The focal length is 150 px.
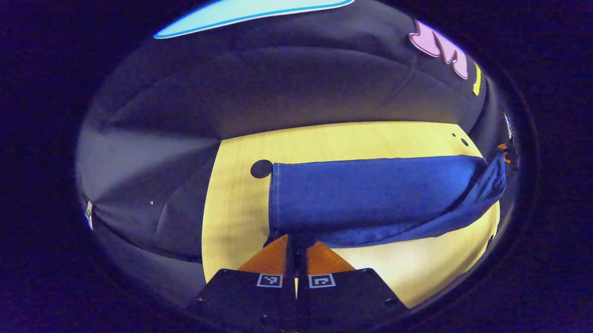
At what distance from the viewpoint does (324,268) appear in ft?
0.225

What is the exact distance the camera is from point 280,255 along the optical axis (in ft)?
0.287

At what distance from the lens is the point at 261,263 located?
0.074 m
